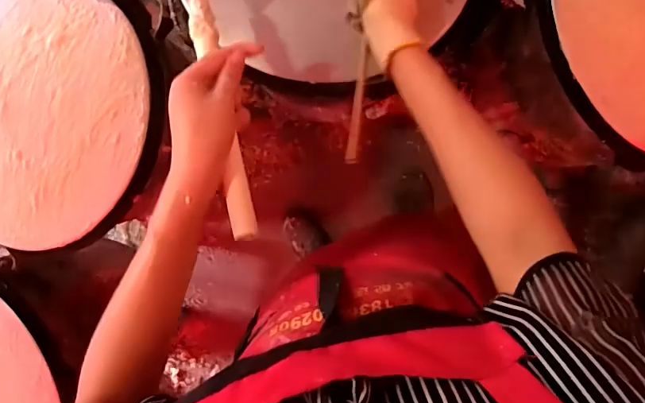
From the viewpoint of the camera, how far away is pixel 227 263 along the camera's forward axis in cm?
141.9

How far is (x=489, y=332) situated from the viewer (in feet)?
0.968

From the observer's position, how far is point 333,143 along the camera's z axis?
4.609ft

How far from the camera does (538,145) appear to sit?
2.723ft

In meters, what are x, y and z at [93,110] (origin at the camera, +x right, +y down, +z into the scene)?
(-0.282, -0.109, 0.551)

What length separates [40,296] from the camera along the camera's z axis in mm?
667

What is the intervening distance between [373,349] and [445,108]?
224 millimetres

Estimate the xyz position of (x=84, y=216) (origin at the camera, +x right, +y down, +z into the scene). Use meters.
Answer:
(-0.297, 0.024, 0.565)

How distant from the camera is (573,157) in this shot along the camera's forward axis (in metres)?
0.749

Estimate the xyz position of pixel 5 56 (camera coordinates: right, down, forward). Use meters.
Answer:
(-0.434, -0.193, 0.550)

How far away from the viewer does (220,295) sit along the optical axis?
144.0cm

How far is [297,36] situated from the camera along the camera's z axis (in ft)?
1.757

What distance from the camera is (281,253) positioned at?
1377 mm

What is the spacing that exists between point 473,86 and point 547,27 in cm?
39.7
